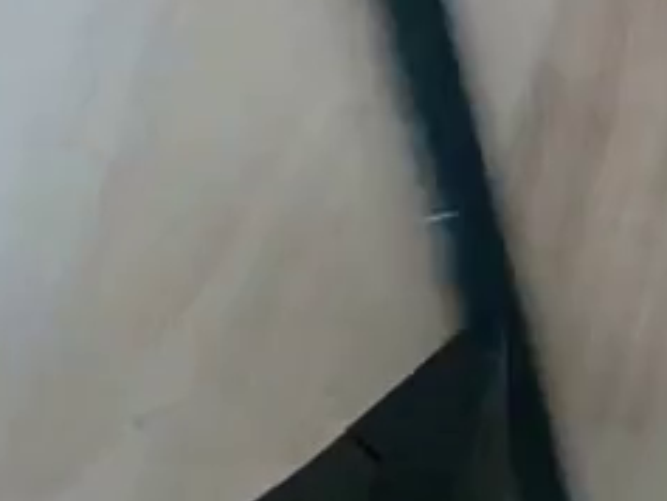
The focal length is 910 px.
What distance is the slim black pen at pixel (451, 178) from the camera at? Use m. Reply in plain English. The slim black pen at pixel (451, 178) lies at roughly 0.120 m from the camera.
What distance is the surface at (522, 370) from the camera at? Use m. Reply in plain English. The surface at (522, 370) lies at roughly 0.122 m from the camera.
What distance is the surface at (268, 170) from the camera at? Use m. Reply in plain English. The surface at (268, 170) lies at roughly 0.121 m from the camera.
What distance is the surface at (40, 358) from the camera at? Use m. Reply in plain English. The surface at (40, 358) lies at roughly 0.119 m from the camera.
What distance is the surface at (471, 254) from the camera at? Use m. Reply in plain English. The surface at (471, 254) lies at roughly 0.121 m from the camera.
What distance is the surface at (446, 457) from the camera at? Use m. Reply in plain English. The surface at (446, 457) lies at roughly 0.072 m from the camera.
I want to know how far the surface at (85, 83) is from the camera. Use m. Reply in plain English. The camera sees the surface at (85, 83) at a depth of 0.120 m.
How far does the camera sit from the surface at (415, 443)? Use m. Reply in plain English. The surface at (415, 443) lies at roughly 0.075 m from the camera.
